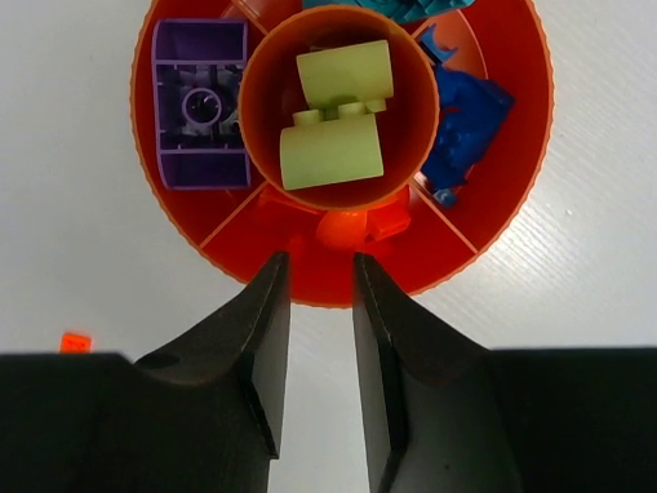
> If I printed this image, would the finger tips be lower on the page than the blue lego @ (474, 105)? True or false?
True
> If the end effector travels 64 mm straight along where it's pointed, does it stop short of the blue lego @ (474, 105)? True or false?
True
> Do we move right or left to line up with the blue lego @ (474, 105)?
right
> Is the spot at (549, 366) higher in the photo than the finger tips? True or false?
False
